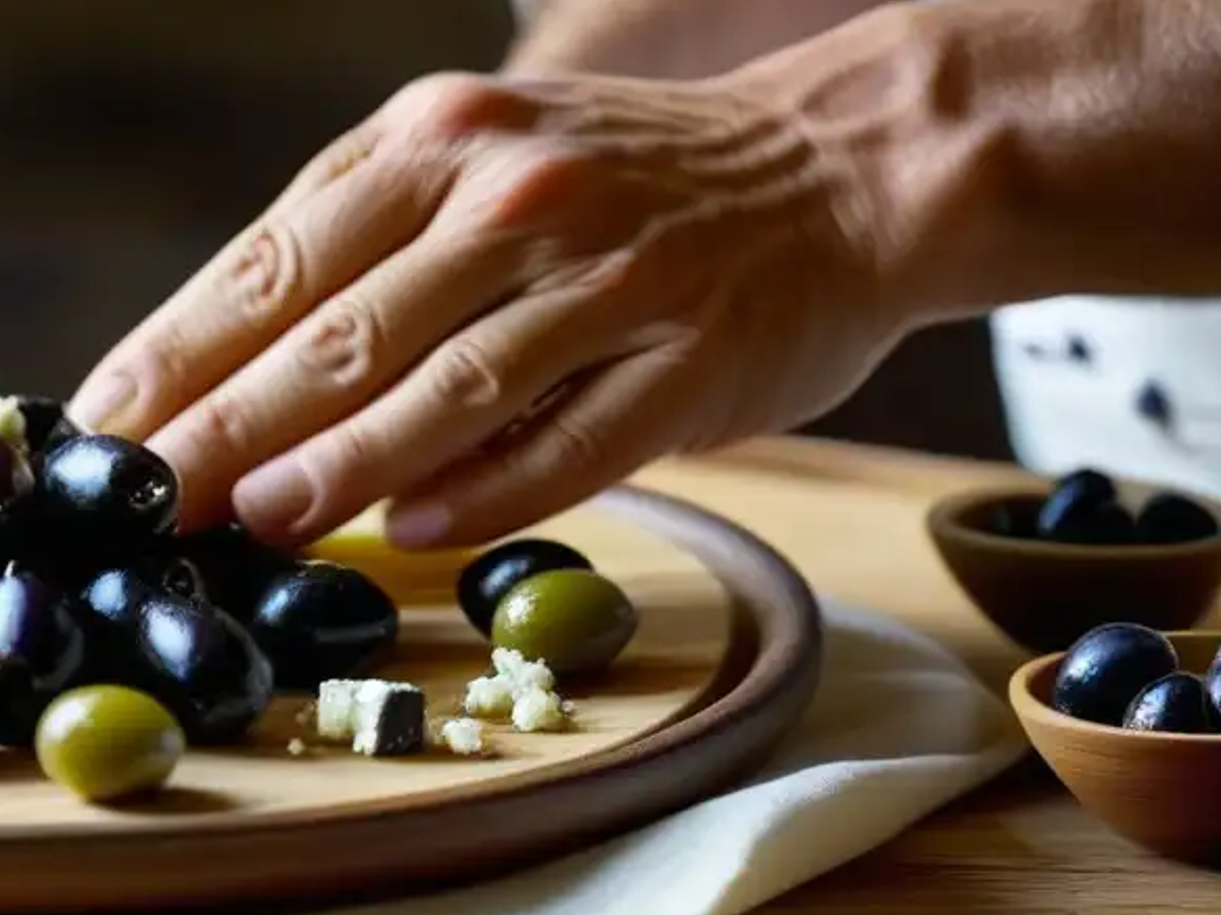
depth of the small wooden bowl @ x=1079, y=571
(Unit: inches)
Answer:
34.1
The black olive @ x=24, y=654 is how far from the camera? (Unit: inches)
Answer:
29.1
